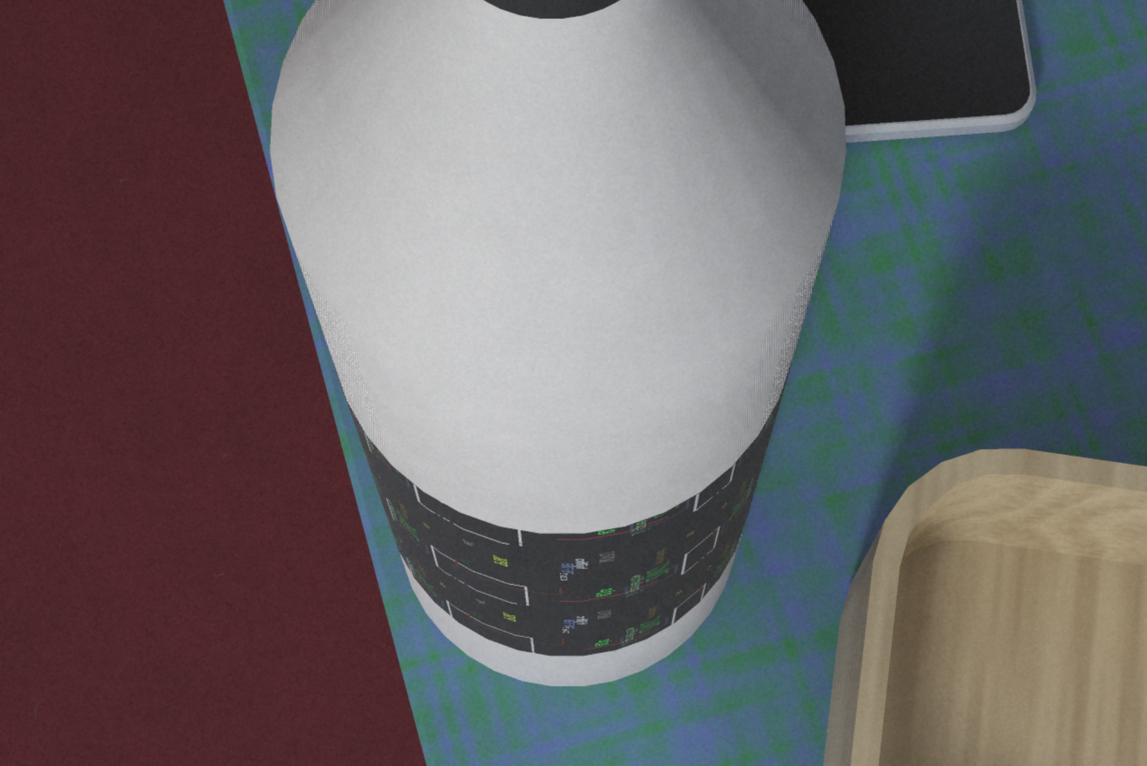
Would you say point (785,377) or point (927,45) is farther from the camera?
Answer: point (927,45)
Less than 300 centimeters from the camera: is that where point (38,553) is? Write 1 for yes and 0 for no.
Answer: 1
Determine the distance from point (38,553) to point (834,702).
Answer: 102.8 centimeters
